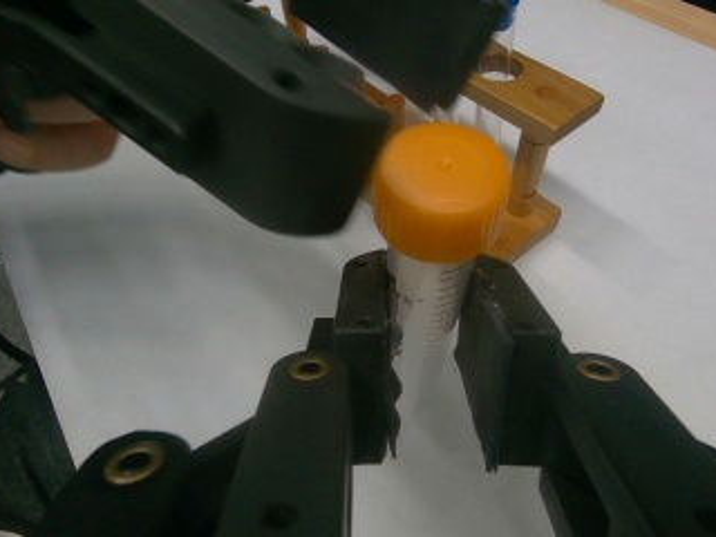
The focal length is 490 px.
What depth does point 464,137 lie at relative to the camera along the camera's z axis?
6.1cm

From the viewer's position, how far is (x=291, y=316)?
24.7cm

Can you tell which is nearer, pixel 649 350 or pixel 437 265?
pixel 437 265

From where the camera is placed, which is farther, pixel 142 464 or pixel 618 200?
pixel 618 200

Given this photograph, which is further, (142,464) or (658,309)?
(658,309)

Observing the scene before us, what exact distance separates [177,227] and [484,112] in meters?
0.184

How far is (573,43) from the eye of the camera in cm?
38.2

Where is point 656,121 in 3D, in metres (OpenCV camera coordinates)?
(0.202, -0.099, 0.319)

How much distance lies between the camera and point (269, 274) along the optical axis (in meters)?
0.265

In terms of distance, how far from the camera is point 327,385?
67 mm

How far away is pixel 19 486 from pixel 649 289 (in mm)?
350

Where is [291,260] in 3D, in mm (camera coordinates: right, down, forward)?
(-36, -4, 268)

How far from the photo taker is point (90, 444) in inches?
8.50

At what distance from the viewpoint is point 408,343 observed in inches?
3.80

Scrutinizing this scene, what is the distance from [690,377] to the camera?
0.698ft

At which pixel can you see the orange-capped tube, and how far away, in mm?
(439, 240), 60 mm

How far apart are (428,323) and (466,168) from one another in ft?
0.127

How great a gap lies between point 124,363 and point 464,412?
0.163m
